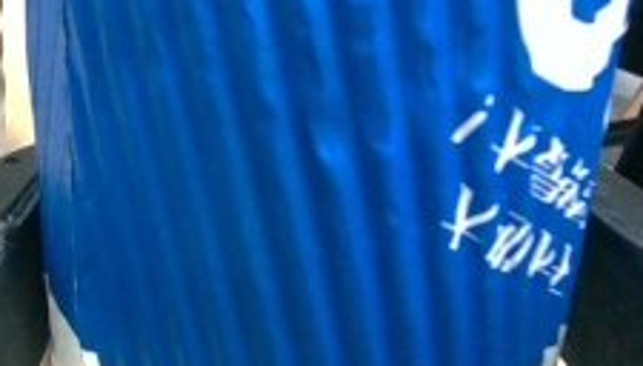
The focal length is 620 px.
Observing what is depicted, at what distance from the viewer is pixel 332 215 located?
5.6 cm

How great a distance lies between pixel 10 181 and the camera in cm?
7.9

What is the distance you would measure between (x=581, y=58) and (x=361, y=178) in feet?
0.071

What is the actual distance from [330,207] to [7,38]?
8.01 inches

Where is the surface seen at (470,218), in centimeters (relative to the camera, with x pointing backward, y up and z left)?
(-5.9, -0.3, -1.3)

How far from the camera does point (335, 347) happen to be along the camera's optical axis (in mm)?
61

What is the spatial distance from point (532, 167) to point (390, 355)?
0.073ft

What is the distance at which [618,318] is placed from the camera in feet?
0.230

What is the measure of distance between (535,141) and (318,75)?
21 mm

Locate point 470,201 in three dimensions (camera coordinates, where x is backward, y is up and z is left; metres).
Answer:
(-0.059, -0.002, -0.013)

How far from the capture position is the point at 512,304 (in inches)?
2.56

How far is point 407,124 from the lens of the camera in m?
0.054

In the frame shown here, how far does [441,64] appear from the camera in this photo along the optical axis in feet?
0.174

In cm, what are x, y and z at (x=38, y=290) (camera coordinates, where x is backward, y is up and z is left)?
(-7.9, -1.4, 3.7)

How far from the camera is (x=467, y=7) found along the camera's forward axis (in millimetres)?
52

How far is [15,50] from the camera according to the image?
21.1 cm

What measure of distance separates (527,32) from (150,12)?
0.104ft
